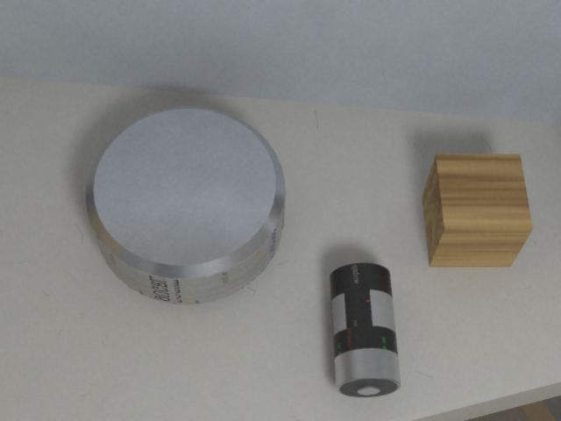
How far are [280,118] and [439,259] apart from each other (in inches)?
4.18

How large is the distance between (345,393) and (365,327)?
2.9cm

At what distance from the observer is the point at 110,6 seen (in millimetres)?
385

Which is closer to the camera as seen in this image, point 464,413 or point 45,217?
point 464,413

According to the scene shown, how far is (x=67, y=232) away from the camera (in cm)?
39.6

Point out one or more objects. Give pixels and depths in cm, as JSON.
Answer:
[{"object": "block", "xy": [476, 210], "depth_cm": 36.4}, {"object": "can", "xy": [187, 204], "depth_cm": 36.5}]

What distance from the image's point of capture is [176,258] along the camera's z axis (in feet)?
1.16

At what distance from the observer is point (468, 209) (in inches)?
14.36

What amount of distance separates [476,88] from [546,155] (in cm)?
4.9

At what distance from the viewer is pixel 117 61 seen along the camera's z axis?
0.42 meters

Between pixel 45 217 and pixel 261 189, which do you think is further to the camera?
pixel 45 217

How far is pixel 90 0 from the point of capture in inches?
15.07

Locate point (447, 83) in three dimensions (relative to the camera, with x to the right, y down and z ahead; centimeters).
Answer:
(7.9, -6.0, 41.2)

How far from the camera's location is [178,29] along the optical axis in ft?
1.29

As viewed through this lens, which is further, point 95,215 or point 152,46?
point 152,46

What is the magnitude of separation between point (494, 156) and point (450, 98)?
55 millimetres

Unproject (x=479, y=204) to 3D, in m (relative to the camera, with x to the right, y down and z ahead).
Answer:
(0.083, -0.002, 0.366)

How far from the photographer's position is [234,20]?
15.20 inches
